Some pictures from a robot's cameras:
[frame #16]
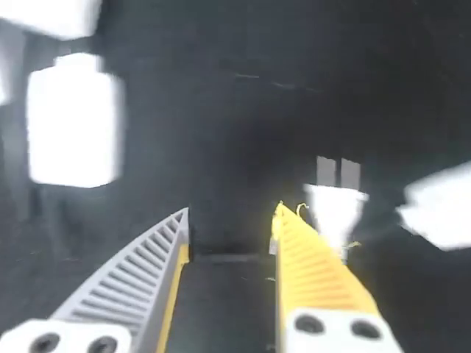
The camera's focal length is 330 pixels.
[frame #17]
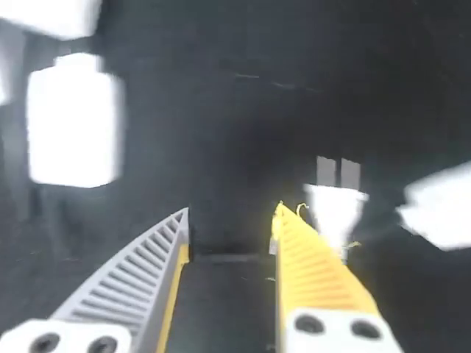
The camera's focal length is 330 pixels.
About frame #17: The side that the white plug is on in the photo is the right.
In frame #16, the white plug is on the right.
